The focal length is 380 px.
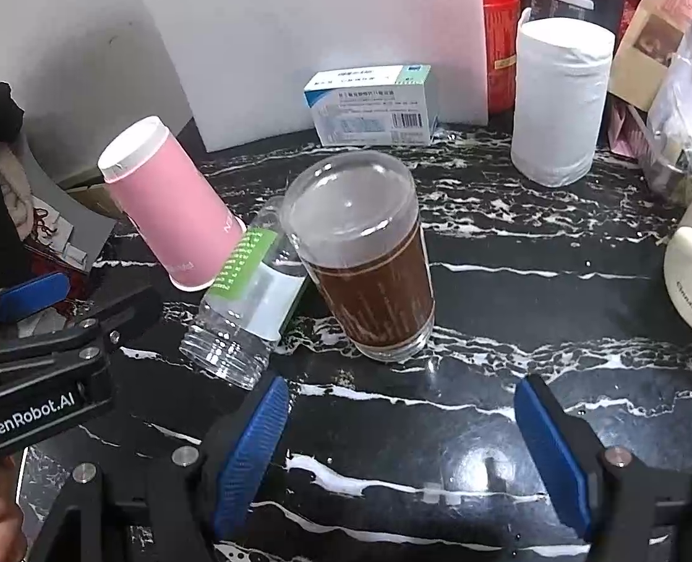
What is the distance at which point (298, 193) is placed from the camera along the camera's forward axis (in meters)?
0.17

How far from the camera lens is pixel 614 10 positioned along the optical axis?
0.20 m

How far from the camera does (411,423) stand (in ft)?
0.70

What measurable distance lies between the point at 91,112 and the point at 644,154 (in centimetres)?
106.8

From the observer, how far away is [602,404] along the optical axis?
18.2 centimetres

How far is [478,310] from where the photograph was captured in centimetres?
24.3

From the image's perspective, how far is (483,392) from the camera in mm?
211

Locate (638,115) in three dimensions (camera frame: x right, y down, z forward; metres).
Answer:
(0.256, -0.151, 0.241)

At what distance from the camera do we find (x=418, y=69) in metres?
0.31

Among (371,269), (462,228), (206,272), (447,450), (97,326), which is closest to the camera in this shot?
(97,326)

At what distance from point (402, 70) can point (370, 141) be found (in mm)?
81

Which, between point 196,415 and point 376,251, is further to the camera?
point 196,415

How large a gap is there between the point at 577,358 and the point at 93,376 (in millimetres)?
248

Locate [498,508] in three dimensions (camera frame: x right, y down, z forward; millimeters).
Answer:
(80, 127, 170)

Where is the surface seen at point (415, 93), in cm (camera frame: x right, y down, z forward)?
(5.8, -16.9, 30.7)

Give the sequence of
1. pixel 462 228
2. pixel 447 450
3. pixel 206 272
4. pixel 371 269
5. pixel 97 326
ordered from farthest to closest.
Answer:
pixel 206 272, pixel 462 228, pixel 447 450, pixel 371 269, pixel 97 326

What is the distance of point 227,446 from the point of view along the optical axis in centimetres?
8.6

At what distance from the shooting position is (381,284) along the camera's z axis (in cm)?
16.8

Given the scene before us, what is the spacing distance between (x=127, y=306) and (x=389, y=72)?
0.30m

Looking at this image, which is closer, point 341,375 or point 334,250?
point 334,250

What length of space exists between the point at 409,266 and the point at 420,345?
0.08m

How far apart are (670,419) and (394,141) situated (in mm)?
341

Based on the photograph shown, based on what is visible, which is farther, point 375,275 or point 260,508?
point 260,508
